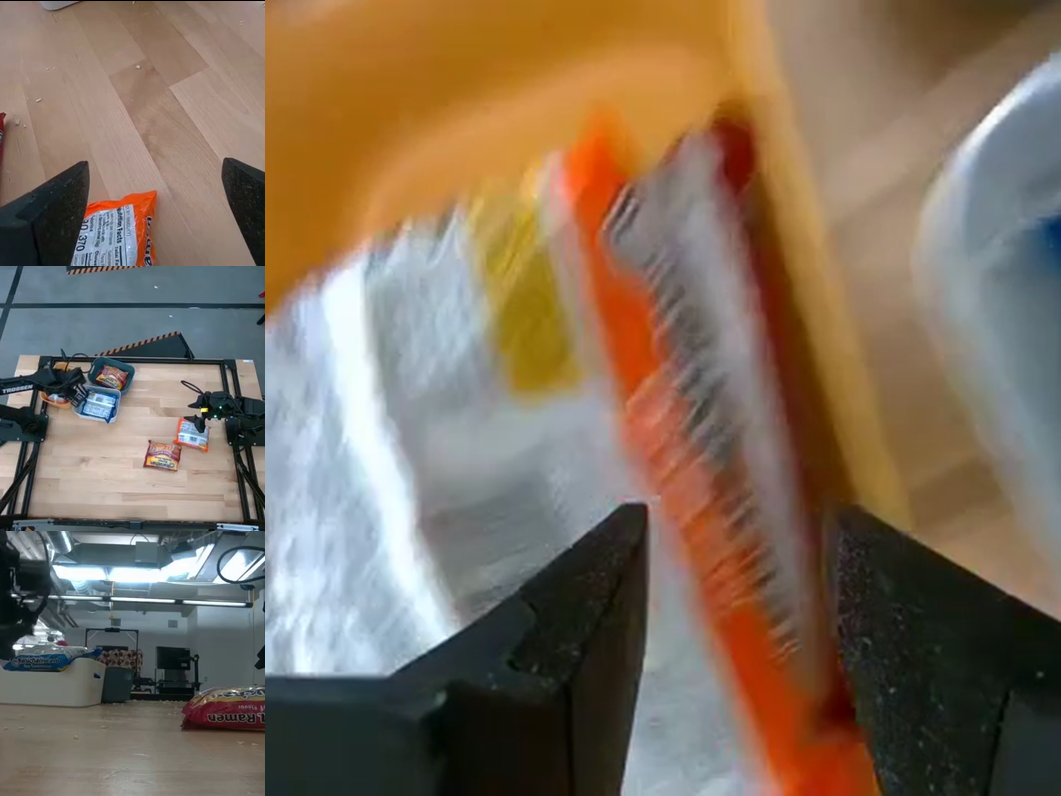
TCP move to the yellow bin at [286, 133] (L/R, U/D, F/B): 0.11 m left / 0.06 m up / 0.10 m forward
